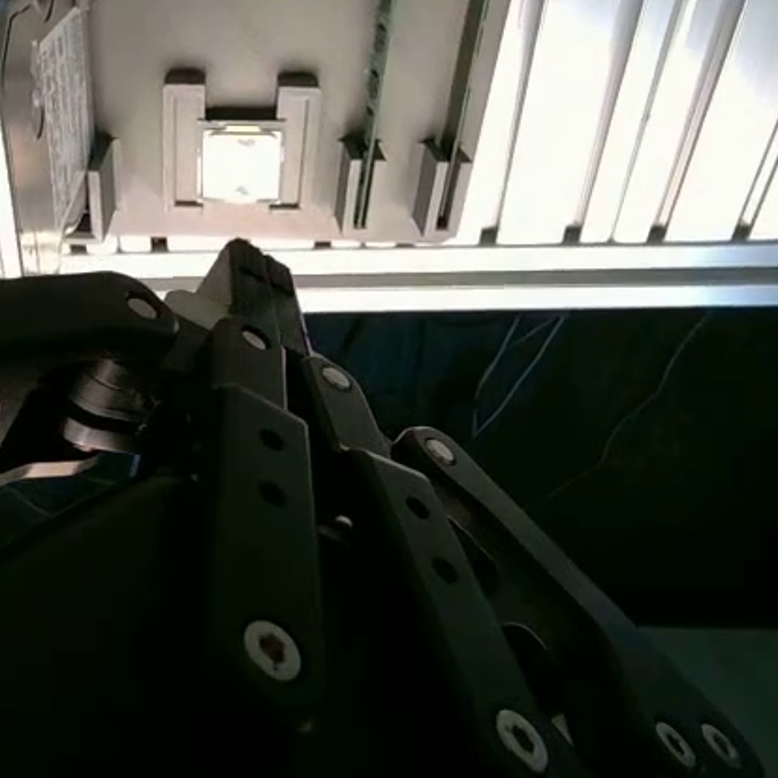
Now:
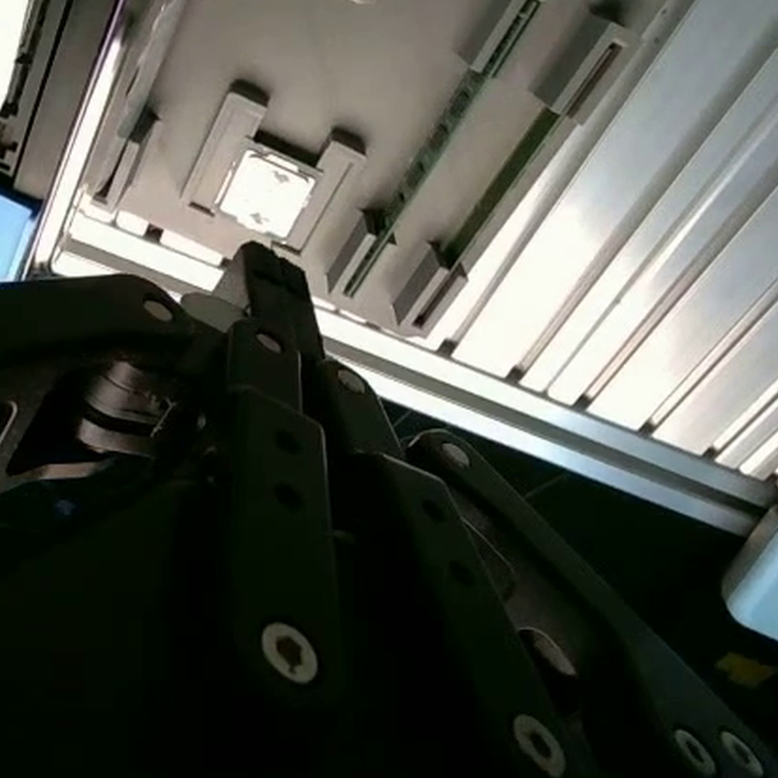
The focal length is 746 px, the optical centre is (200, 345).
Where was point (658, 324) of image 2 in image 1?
[706, 112]
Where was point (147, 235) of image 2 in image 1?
[154, 248]
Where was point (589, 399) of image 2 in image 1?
[662, 228]
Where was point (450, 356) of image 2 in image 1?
[494, 243]
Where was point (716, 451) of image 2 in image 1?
out of view
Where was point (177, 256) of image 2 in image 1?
[186, 256]
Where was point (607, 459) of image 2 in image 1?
[713, 280]
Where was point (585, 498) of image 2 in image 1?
[750, 321]
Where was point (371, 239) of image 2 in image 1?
[357, 165]
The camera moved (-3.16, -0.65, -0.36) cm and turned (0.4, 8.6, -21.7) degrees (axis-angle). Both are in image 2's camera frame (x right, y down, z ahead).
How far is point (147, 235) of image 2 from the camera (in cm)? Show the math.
Same point in image 1: (154, 248)
Lens distortion: small
Corrected for the turn = (154, 248) rotated by (-0.4, -8.6, 21.7) degrees = (82, 220)
Disparity in x = 82 - 147 = -65 px
Pixels from centre = 82 - 200 = -118 px
Depth = (focal length * move right - pixels from centre * move ahead) / disparity = (746 * (-3.16) - (-118) * (-0.36)) / (-65) = (-2357.36 - 42.48) / (-65) = -2399.84 / (-65) = 36.9 cm
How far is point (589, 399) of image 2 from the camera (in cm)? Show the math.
Same point in image 1: (662, 228)
Lens distortion: small
Corrected for the turn = (662, 228) rotated by (-0.4, -8.6, 21.7) degrees = (530, 387)
Disparity in x = 530 - 589 = -59 px
Pixels from centre = 530 - 200 = 330 px
Depth = (focal length * move right - pixels from centre * move ahead) / disparity = (746 * (-3.16) - 330 * (-0.36)) / (-59) = (-2357.36 - (-118.8)) / (-59) = -2238.56 / (-59) = 37.9 cm
